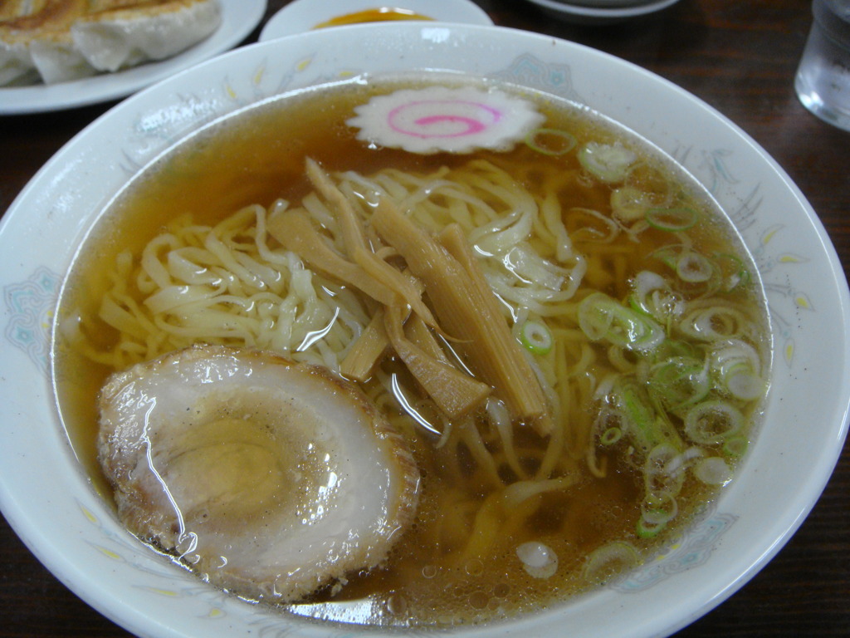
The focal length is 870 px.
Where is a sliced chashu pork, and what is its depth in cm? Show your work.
Position in the image: (254, 468)
Edges: (101, 415), (407, 522)
Size in the image = √((407 - 101)² + (522 - 415)²) = 324 px
Physical size ≈ 8.0 cm
Depth = focal length · physical size / size in the image = 870 · 8.0 / 324 = 21.5 cm
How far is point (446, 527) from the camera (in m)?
0.214
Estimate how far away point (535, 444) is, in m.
0.225
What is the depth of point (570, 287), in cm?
25.3
